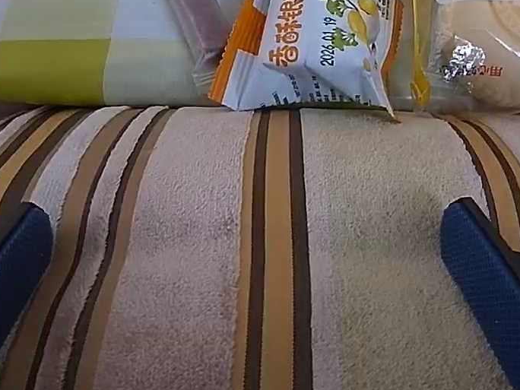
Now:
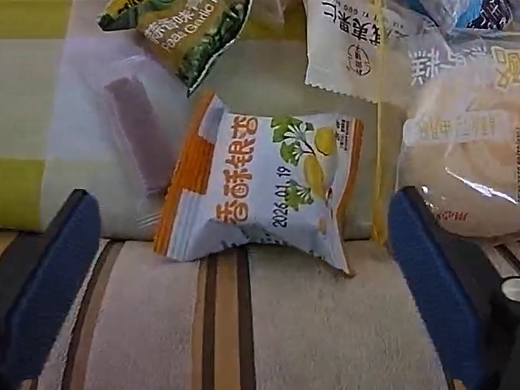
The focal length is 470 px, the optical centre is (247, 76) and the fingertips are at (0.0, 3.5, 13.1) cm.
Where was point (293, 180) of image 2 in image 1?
[339, 27]
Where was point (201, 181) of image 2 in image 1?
[255, 43]
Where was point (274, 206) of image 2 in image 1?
[322, 48]
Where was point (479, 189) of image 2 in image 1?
[511, 51]
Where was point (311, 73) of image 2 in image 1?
out of view
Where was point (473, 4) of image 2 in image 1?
out of view
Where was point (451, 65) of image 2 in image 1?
out of view
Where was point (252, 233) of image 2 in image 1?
[302, 84]
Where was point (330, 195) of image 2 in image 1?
[373, 48]
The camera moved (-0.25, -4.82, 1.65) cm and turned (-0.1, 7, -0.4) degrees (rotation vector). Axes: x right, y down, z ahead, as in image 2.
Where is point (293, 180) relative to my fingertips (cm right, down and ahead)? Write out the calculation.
Same point in image 1: (339, 27)
Lens distortion: small
Without the rotation = (339, 27) rotated by (0.1, -7, 0.4) degrees = (281, 27)
Disparity in y = 27 - 180 = -153 px
Pixels from centre = 27 - 76 = -49 px
Depth = (focal length × move down - pixels from centre × move ahead) / disparity = (470 × (-4.82) - (-49) × 1.65) / (-153) = (-2265.4 - (-80.85)) / (-153) = -2184.55 / (-153) = 14.3 cm
Right of the camera = (x - centre x) × depth / focal length = (293 - 247) × 14.3 / 470 = 1.4 cm
Down from the camera = (y - centre y) × depth / focal length = (180 - 76) × 14.3 / 470 = 3.2 cm
Offset = (right, down, depth) - fingertips = (1.4, 3.2, 14.3) - (0.0, 3.5, 13.1) = (1.4, -0.3, 1.2) cm
If I closed now, would that point be between the fingertips? maybe
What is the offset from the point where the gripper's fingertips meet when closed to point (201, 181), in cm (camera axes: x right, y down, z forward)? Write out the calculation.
Same point in image 1: (255, 43)
Lens distortion: small
Without the rotation = (255, 43) rotated by (0.1, -7, 0.4) degrees = (198, 42)
Disparity in y = 42 - 181 = -139 px
Pixels from centre = 42 - 76 = -34 px
Depth = (focal length × move down - pixels from centre × move ahead) / disparity = (470 × (-4.82) - (-34) × 1.65) / (-139) = (-2265.4 - (-56.1)) / (-139) = -2209.3 / (-139) = 15.9 cm
Right of the camera = (x - centre x) × depth / focal length = (201 - 247) × 15.9 / 470 = -1.6 cm
Down from the camera = (y - centre y) × depth / focal length = (181 - 76) × 15.9 / 470 = 3.6 cm
Offset = (right, down, depth) - fingertips = (-1.6, 3.6, 15.9) - (0.0, 3.5, 13.1) = (-1.6, 0.1, 2.8) cm
If I closed now, would that point be between the fingertips? no
